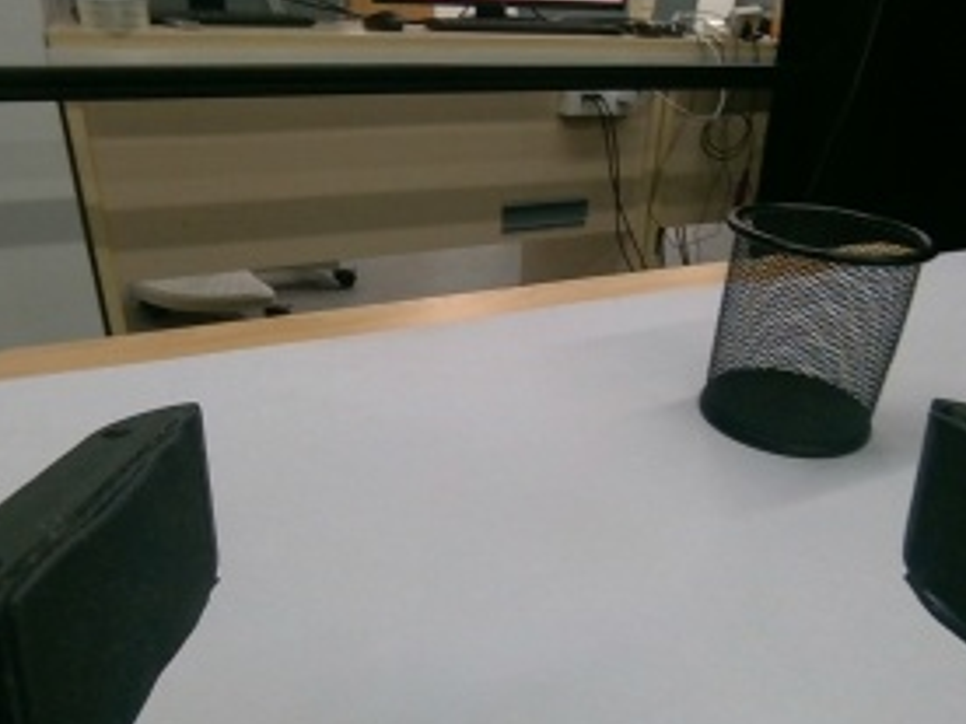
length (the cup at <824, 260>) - 0.126 m
